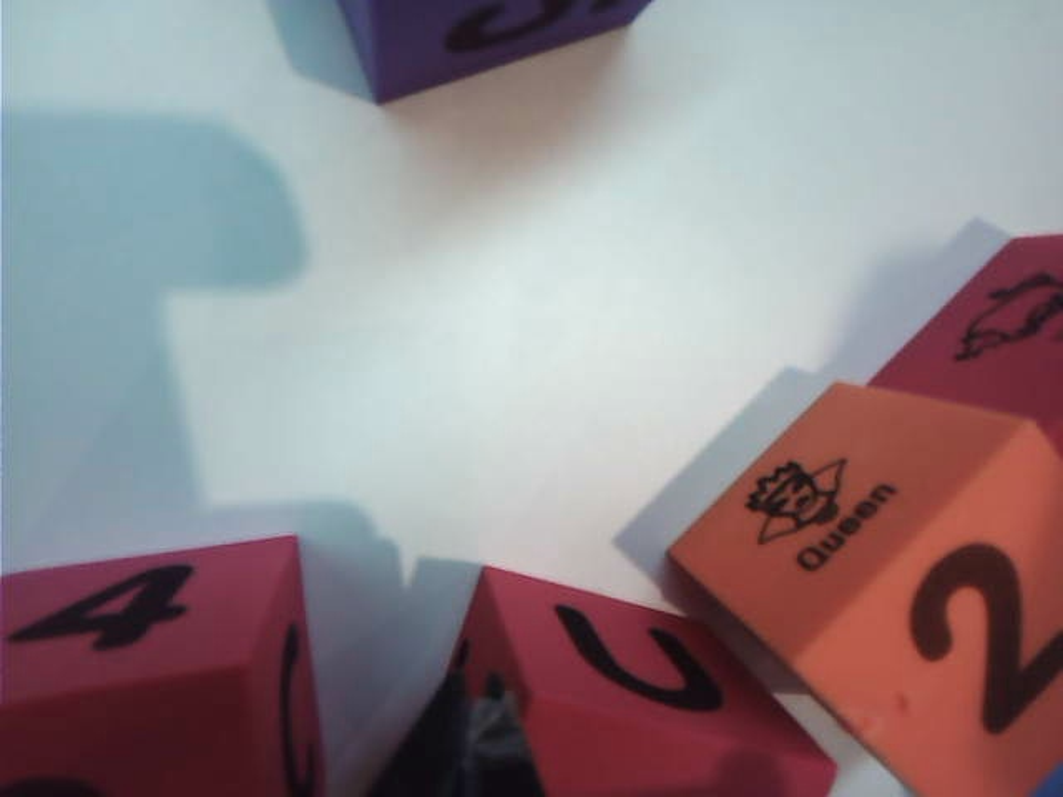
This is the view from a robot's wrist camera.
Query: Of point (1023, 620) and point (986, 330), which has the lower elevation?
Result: Point (986, 330)
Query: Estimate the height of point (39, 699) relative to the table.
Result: Roughly 5.7 centimeters
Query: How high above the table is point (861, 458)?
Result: Roughly 2.8 centimeters
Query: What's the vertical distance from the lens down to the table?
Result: Roughly 14.4 centimeters
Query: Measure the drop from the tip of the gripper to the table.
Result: Roughly 5.6 centimeters
